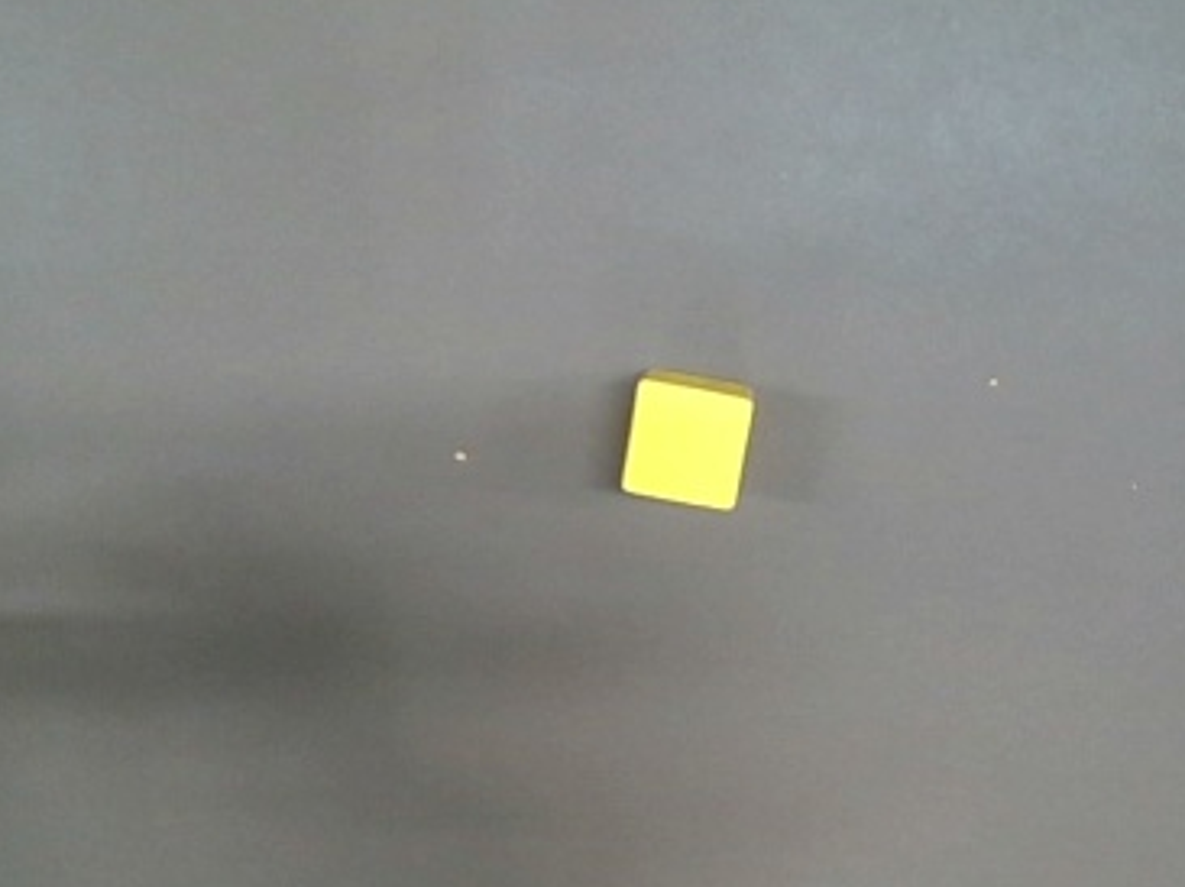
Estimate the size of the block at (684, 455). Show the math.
True size: about 5.3 cm
Opposite edges: (677, 502), (698, 378)
Apparent size = sqrt((698 - 677)^2 + (502 - 378)^2) = 126 px
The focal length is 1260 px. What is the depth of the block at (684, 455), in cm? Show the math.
Distance = focal length * true size / apparent size = 1260 * 5.3 / 126 = 53.0 cm
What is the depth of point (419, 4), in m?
0.53
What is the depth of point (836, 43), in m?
0.53
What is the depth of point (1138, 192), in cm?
53.8
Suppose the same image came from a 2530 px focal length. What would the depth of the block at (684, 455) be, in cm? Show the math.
Distance = focal length * true size / apparent size = 2530 * 5.3 / 126 = 106.4 cm
